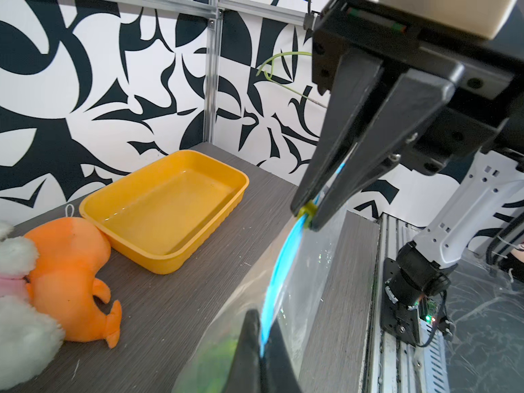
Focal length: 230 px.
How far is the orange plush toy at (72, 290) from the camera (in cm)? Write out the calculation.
Actual span ≈ 18.6 cm
Edges: (60, 218), (81, 341)
Apparent span = sqrt((81 - 60)^2 + (341 - 218)^2) = 125 px
Distance = focal length * actual span / apparent span = 230 * 18.6 / 125 = 34.2 cm
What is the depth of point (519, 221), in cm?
59.4
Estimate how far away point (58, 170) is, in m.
0.51
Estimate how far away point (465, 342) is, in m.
0.46
